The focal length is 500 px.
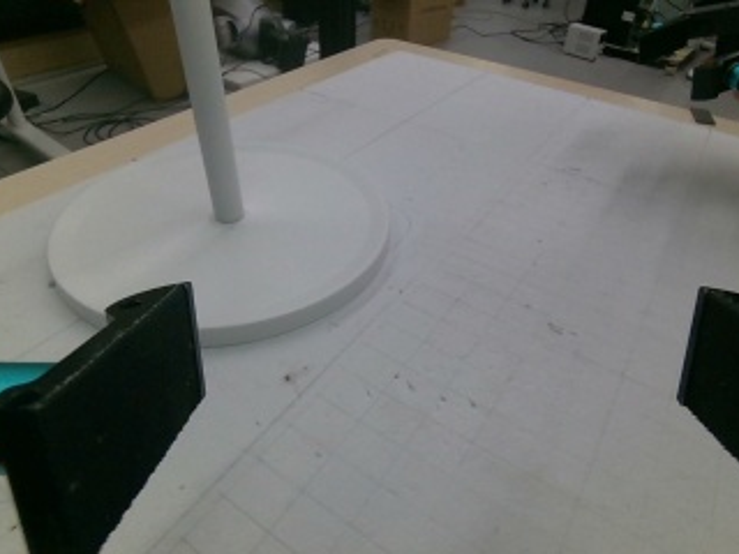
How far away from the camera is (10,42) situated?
2164 millimetres

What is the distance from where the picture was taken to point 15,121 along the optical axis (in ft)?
5.587

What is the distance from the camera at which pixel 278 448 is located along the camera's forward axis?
0.214 metres

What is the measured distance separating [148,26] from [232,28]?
51.6 centimetres

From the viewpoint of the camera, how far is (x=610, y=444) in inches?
8.62

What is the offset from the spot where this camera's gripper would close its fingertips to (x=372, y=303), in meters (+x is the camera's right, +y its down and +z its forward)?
(-0.012, 0.008, 0.173)

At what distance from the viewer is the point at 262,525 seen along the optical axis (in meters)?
0.189

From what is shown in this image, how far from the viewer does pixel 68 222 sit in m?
0.317

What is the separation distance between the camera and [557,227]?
0.354 meters

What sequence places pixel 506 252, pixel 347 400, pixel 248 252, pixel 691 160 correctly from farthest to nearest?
pixel 691 160 → pixel 506 252 → pixel 248 252 → pixel 347 400

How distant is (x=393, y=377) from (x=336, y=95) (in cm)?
37.5

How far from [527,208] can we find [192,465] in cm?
28.3

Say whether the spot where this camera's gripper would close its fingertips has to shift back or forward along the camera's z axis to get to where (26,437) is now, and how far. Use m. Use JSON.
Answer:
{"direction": "back", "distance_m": 0.059}

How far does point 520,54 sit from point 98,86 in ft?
7.258

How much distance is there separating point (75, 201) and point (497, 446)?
0.995ft

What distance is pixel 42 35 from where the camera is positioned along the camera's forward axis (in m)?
2.245

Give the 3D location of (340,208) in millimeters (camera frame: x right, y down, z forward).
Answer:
(-19, -46, 343)

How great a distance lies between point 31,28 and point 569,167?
2.612 meters

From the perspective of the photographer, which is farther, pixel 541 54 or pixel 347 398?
pixel 541 54

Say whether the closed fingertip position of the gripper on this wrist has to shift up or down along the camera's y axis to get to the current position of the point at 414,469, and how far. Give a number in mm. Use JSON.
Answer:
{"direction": "down", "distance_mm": 73}

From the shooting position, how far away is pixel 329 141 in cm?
44.5

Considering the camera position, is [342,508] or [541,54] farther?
[541,54]

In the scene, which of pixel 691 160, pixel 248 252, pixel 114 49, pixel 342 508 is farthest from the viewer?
pixel 114 49

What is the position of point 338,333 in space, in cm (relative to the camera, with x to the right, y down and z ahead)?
(-1.6, 3.0, 26.7)

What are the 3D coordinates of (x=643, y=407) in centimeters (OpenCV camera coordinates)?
(13.2, 6.3, 23.5)

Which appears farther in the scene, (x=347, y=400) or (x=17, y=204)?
(x=17, y=204)

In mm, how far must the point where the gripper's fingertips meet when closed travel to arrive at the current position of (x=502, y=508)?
124
